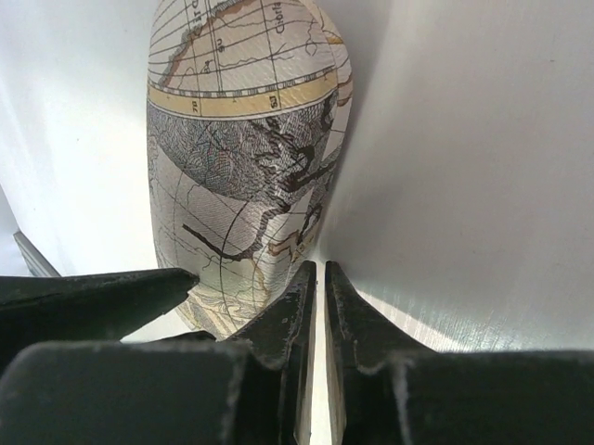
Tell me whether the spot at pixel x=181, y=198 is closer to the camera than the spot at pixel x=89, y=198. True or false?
True.
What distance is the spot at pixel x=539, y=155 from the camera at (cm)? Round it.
8
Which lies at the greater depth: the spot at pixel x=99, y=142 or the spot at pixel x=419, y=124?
spot at pixel x=99, y=142
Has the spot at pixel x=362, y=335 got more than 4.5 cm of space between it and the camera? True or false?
True.
